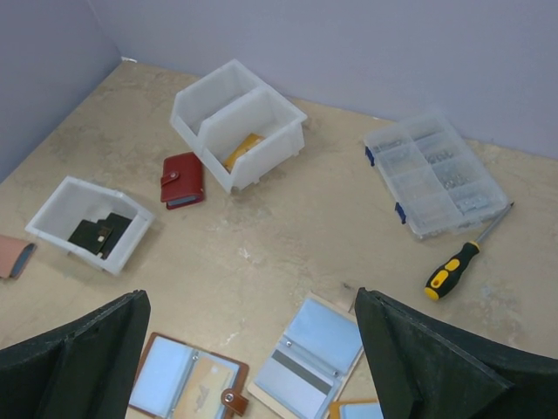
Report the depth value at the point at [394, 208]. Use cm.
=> Roughly 61.0 cm
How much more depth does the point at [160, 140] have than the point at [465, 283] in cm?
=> Roughly 26.6 cm
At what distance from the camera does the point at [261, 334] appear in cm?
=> Roughly 53.5 cm
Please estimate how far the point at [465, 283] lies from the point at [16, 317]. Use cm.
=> Roughly 71.9 cm
